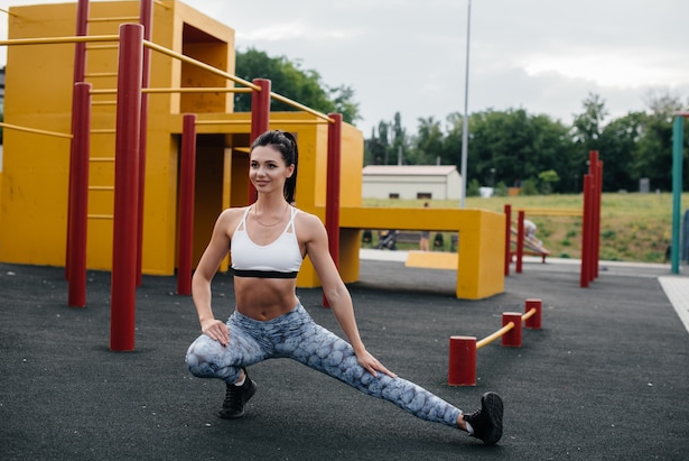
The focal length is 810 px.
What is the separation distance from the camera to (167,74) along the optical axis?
1299 centimetres

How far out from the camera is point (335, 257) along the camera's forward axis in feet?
30.0

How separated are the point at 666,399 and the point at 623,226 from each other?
101 ft

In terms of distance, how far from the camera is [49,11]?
44.4 feet

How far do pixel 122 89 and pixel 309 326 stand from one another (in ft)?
9.12

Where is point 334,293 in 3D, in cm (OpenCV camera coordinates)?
(-5, 28, 362)

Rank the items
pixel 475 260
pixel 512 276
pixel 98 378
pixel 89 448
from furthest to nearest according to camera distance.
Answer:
pixel 512 276, pixel 475 260, pixel 98 378, pixel 89 448

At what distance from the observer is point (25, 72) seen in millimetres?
13838

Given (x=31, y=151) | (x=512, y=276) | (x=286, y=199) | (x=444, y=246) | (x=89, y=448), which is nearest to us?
(x=89, y=448)

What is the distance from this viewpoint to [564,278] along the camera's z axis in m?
16.9

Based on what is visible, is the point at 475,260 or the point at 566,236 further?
the point at 566,236

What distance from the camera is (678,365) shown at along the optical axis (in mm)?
6308

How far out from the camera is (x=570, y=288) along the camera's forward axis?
559 inches

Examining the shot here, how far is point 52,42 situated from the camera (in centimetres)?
610

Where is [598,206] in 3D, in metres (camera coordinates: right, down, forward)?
(5.36, -0.50, 17.04)

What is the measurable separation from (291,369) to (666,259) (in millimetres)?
26861

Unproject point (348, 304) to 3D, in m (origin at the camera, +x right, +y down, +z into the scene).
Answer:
(0.02, 0.33, 3.63)

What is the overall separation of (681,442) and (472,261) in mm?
7327

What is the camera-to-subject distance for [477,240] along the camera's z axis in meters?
11.1

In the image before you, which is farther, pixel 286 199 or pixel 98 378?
pixel 98 378

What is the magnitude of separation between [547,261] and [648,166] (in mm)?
40850

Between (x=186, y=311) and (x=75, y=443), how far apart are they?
15.9 ft
